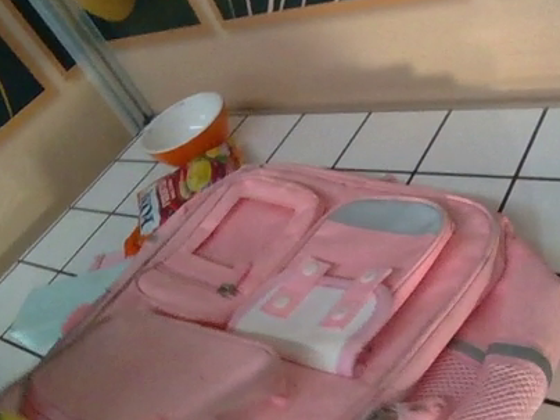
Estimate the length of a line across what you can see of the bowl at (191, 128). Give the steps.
Physical size ~ 11.2 cm
Opposite edges: (147, 151), (225, 109)
Size in the image = sqrt((225 - 147)**2 + (151 - 109)**2) = 89 px
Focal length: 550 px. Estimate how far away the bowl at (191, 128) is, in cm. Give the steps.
Depth = focal length * physical size / size in the image = 550 * 11.2 / 89 = 69.2 cm
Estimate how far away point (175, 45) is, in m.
0.759
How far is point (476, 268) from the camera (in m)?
0.351
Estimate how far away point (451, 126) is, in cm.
55.8
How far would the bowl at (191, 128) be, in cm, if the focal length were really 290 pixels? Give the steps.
Depth = focal length * physical size / size in the image = 290 * 11.2 / 89 = 36.5 cm
